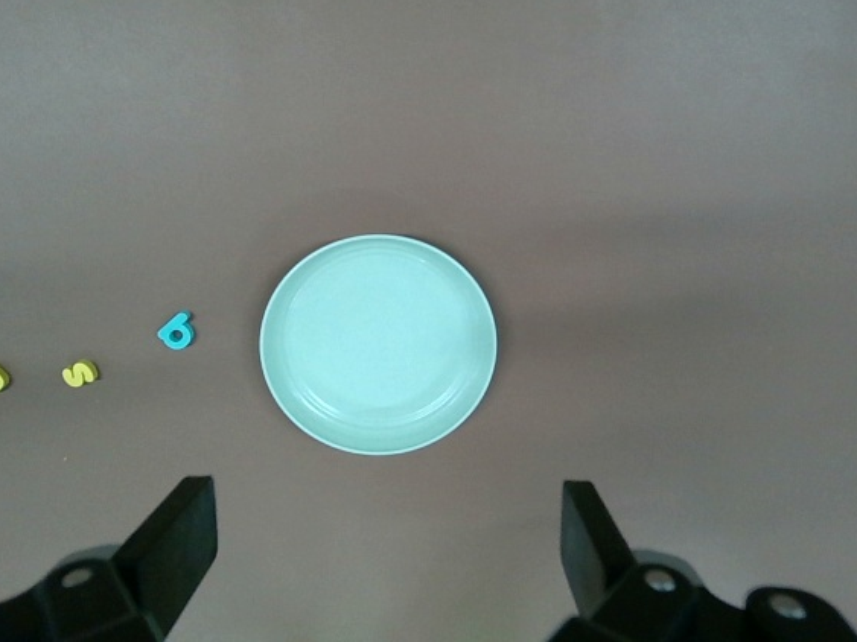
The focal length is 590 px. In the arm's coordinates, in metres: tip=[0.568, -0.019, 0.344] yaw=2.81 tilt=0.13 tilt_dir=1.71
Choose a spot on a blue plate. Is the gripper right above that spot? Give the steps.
Blue plate: pixel (379, 330)
Spot straight below the gripper: (391, 258)
Offset right in the image ≈ -0.012 m
Offset up in the image ≈ -0.064 m
Image right, in the arm's axes = (cos(yaw), sin(yaw)) = (cos(2.81), sin(2.81)) = (-0.946, 0.326)
Image up, in the arm's axes = (-sin(yaw), cos(yaw)) = (-0.326, -0.946)
Move = offset right × image right + offset up × image up = -0.012 × (-0.946, 0.326) + (-0.064) × (-0.326, -0.946) = (0.032, 0.057) m
Target = tip + move = (0.568, -0.019) + (0.032, 0.057) = (0.600, 0.038) m
Distance to move = √(0.032² + 0.057²) = 0.065 m
Lined up (within 0.02 m)? 0.065 ≥ 0.02, so no
